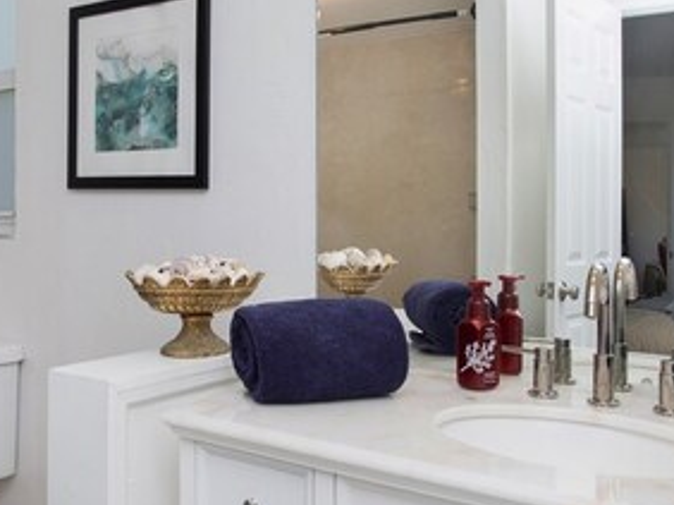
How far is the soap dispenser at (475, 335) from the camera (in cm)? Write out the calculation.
Endpoints: (478, 279), (478, 391)
True size ~ 21.0 cm
Size in pixels = 391 - 279 = 112 px
Focal length ~ 790 px
Depth = focal length * true size / size in pixels = 790 * 21.0 / 112 = 148.1 cm
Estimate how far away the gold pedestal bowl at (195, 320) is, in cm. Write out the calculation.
Endpoints: (128, 280), (263, 275)
True size ~ 28.9 cm
Size in pixels = sqrt((263 - 128)**2 + (280 - 275)**2) = 135 px
Depth = focal length * true size / size in pixels = 790 * 28.9 / 135 = 169.1 cm
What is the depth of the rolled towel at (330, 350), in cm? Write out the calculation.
Endpoints: (230, 356), (409, 346)
True size ~ 32.2 cm
Size in pixels = sqrt((409 - 230)**2 + (356 - 346)**2) = 179 px
Depth = focal length * true size / size in pixels = 790 * 32.2 / 179 = 142.1 cm
